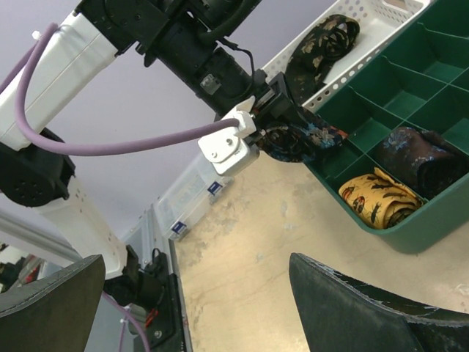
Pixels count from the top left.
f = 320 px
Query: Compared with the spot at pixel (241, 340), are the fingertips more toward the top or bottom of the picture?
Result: The fingertips are closer to the top edge than the spot at pixel (241, 340).
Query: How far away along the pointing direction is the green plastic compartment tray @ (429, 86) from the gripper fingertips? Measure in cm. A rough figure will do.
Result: About 30 centimetres along the axis.
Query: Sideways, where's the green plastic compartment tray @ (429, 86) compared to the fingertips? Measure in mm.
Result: From here, 309 millimetres to the right.
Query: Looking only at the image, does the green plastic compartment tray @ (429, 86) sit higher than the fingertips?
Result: Yes.
